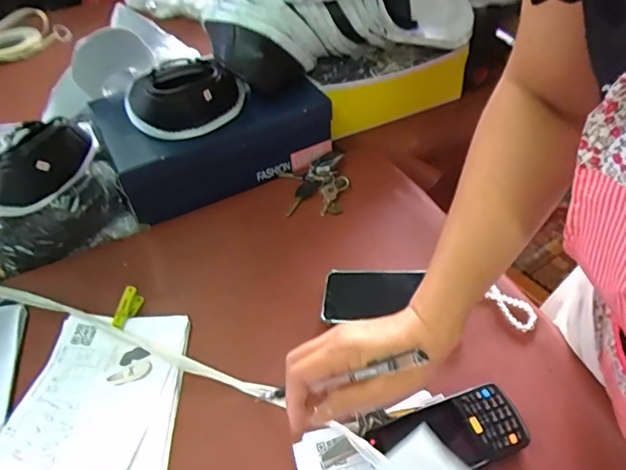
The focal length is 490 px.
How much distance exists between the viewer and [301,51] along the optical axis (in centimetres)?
74.3

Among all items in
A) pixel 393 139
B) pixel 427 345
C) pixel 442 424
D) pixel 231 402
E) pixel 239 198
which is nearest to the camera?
pixel 427 345

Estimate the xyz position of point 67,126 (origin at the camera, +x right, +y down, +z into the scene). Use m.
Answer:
(-0.317, -0.139, 0.638)

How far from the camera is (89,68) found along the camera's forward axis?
0.82 metres

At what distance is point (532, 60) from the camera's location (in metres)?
0.34

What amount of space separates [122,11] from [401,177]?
575mm

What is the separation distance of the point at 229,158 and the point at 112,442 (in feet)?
1.27

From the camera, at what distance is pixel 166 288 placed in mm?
654

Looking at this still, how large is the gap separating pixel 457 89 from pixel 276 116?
386mm

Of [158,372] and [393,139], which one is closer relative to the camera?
[158,372]

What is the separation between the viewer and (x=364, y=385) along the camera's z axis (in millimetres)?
394

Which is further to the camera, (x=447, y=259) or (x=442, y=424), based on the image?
(x=442, y=424)

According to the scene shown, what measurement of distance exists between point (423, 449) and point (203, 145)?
1.580ft

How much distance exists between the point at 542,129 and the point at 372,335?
0.21m

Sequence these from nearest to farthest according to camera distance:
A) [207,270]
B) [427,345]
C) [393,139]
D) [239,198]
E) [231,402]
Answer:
[427,345]
[231,402]
[207,270]
[239,198]
[393,139]

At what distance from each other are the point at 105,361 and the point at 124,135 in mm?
319

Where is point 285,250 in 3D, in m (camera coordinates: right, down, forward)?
(-0.038, 0.021, 0.688)

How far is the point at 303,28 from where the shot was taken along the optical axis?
0.73 metres

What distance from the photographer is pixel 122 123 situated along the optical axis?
716 millimetres

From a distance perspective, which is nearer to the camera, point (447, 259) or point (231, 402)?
point (447, 259)

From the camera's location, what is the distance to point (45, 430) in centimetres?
51.8

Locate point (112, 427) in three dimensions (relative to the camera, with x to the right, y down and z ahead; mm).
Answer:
(-210, 201, 519)

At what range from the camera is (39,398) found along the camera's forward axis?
1.795 feet
